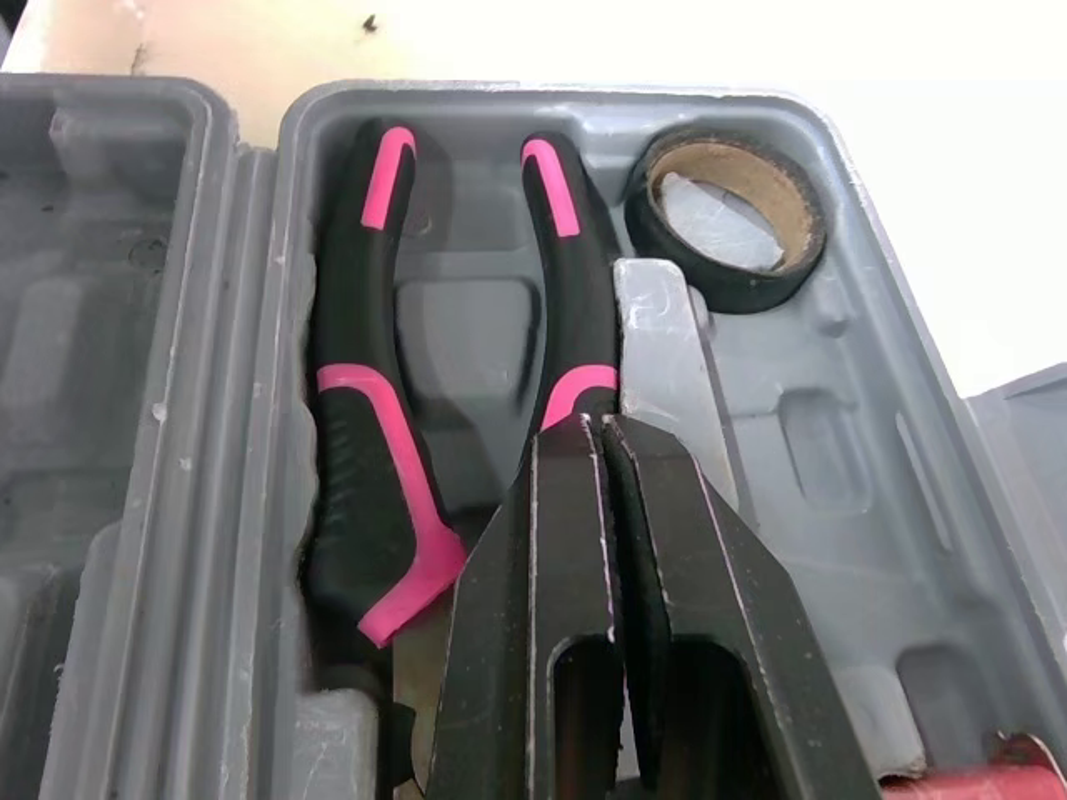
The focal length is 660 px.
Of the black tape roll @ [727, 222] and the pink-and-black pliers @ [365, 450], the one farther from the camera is the black tape roll.
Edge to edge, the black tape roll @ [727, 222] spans 1.6 in.
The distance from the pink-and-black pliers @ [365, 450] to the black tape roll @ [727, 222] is 3.4 in.
